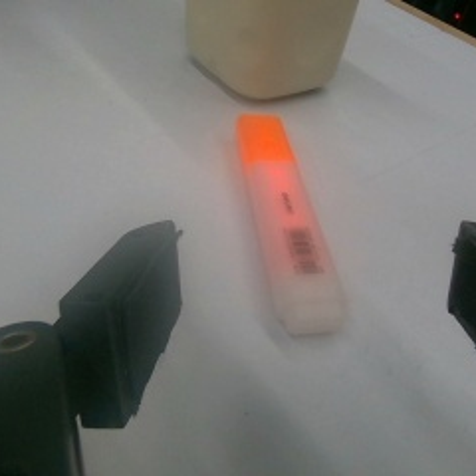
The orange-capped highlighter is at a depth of 0.145 m.
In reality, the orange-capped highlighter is 0.024 m wide.
